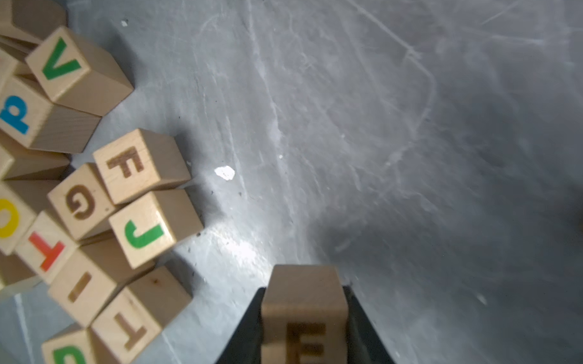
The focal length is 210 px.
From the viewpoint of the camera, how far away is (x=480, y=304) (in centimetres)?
13.0

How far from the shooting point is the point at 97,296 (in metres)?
0.121

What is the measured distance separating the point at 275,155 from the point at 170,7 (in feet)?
0.391

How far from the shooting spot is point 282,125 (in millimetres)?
140

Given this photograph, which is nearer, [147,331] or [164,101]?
[147,331]

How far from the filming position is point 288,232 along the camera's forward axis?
140 millimetres

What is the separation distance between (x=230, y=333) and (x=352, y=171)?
12.8 centimetres

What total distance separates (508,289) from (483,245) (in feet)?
0.095

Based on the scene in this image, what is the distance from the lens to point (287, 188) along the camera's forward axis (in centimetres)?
14.0

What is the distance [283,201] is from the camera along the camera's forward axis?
0.140 m

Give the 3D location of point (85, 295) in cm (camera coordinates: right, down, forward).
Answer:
(-11.2, 5.7, 12.2)

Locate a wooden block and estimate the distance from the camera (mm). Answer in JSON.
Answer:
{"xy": [305, 318], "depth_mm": 70}

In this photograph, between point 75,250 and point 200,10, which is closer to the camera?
point 75,250

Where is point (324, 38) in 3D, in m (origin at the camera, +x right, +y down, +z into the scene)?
(0.021, -0.086, 0.136)

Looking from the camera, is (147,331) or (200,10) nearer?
(147,331)

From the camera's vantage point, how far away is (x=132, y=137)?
11.8 centimetres

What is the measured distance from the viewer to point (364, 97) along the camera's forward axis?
0.134 meters

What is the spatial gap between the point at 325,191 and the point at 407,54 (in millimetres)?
95
